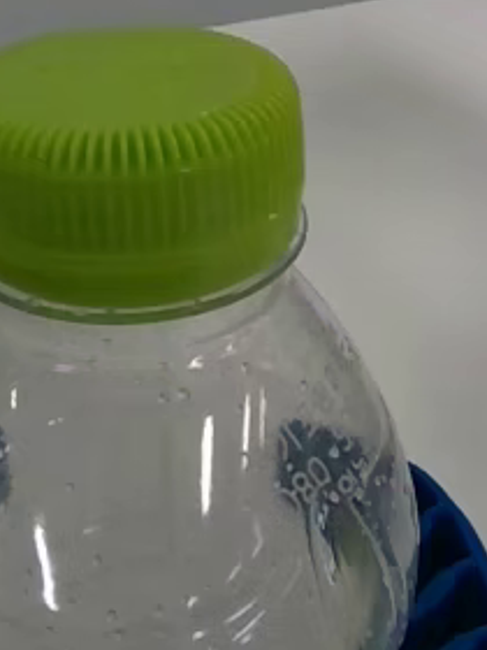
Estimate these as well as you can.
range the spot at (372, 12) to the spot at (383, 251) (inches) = 16.1
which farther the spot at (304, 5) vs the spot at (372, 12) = spot at (304, 5)
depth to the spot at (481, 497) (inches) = 15.8
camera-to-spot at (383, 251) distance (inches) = 21.7
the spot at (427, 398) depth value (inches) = 17.8
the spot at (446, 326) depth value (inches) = 19.4
